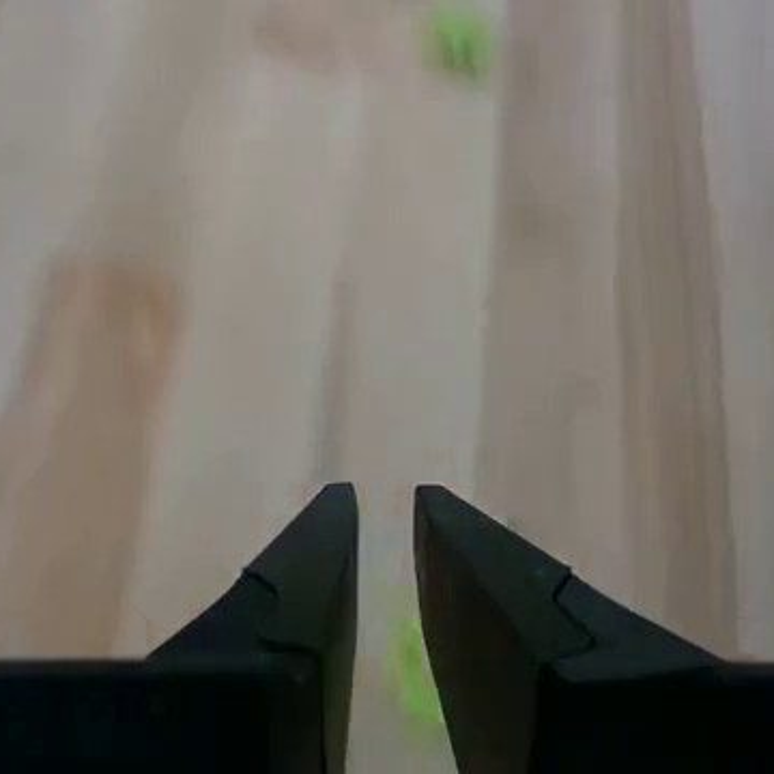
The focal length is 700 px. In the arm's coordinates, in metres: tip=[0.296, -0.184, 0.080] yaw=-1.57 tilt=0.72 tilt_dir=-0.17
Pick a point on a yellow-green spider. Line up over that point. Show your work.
Yellow-green spider: at (409, 671)
Where the gripper would land: (318, 571)
Gap right in the picture: about 0.024 m
Gap up in the picture: about -0.026 m
Picture right, in the arm's axes = (cos(yaw), sin(yaw)) = (cos(-1.57), sin(-1.57)) = (0.001, -1.000)
Picture up, in the arm's axes = (-sin(yaw), cos(yaw)) = (1.000, 0.001)
Move = gap right * picture right + gap up * picture up = 0.024 * (0.001, -1.000) + (-0.026) * (1.000, 0.001) = (-0.026, -0.024) m
Goal = tip + move = (0.296, -0.184) + (-0.026, -0.024) = (0.270, -0.208) m
Distance to move = sqrt((-0.026)^2 + (-0.024)^2) = 0.035 m
Lined up already (within 0.02 m)? 0.035 >= 0.02, so no
